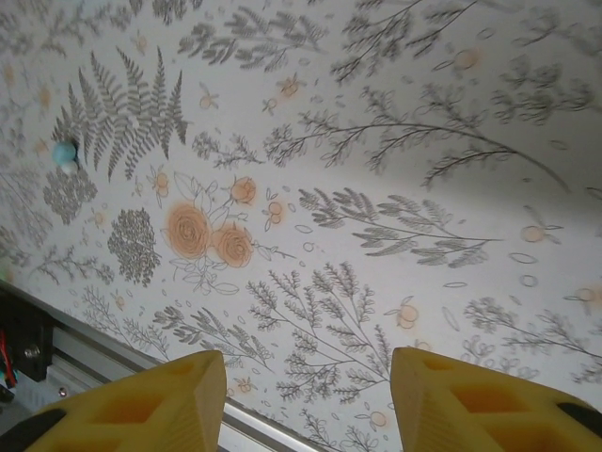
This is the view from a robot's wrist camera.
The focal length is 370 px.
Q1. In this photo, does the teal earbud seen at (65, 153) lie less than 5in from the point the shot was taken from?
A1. No

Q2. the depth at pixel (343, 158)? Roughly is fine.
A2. 8in

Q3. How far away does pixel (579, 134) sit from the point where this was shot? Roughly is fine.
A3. 6in

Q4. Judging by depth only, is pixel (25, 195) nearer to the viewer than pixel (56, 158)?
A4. No

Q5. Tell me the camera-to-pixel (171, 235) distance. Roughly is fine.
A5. 11in

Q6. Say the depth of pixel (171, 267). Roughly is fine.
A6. 11in

